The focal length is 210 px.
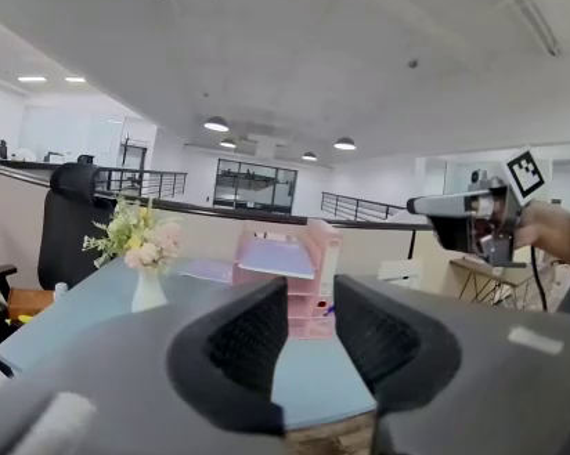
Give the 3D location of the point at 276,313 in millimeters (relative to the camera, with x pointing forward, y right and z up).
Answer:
(111, -5, -46)

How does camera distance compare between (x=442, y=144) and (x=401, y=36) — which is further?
(x=442, y=144)

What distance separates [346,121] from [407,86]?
206.1cm

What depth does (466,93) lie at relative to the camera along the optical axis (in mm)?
2337

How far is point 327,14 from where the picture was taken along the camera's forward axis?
1806mm

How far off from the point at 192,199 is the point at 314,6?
21.935ft

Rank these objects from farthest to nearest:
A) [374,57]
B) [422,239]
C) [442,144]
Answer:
[442,144]
[374,57]
[422,239]

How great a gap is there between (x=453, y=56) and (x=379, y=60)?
4.086 feet

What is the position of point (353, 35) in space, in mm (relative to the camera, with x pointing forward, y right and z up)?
(2108, 992, 2771)

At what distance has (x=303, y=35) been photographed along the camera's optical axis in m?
2.278

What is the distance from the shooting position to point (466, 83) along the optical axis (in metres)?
2.275

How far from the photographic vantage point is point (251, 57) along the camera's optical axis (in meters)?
2.944

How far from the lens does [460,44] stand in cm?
165.4

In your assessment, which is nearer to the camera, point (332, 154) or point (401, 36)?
point (401, 36)

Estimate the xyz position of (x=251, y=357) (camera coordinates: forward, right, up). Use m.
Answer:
(0.094, -0.016, -0.061)

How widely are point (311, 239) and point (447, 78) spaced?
4386mm

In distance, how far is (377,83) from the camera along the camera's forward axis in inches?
125.97

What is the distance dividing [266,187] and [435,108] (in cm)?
554.5

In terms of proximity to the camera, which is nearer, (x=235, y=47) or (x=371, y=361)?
(x=371, y=361)

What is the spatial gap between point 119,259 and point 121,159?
15.876 feet

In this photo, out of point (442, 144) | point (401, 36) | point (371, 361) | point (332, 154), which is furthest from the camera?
point (332, 154)

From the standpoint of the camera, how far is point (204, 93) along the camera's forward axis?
430.5 centimetres

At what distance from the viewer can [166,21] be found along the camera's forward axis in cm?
193.2
